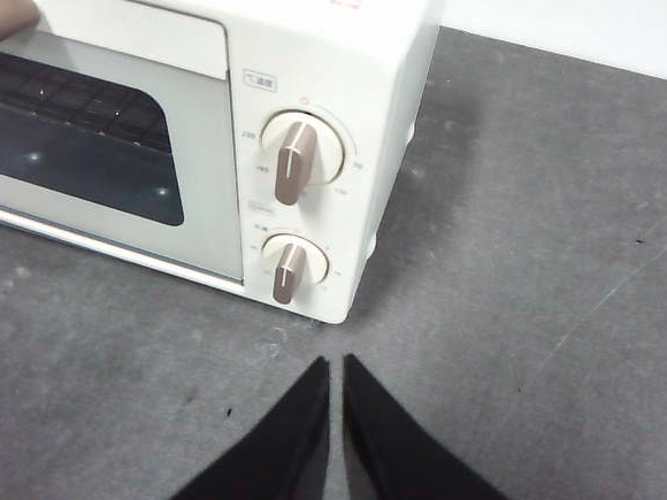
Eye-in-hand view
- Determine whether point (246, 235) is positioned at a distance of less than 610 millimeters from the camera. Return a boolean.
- True
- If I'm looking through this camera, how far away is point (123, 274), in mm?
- 352 millimeters
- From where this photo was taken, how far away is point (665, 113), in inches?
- 21.8 inches
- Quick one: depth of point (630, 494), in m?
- 0.292 meters
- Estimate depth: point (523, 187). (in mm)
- 452 millimeters
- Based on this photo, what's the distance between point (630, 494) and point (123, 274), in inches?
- 13.3 inches
